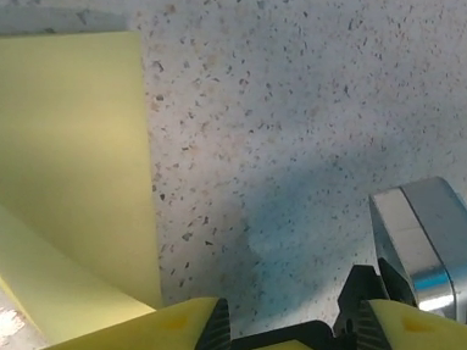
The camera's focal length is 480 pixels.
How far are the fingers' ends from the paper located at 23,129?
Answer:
approx 3.5 in
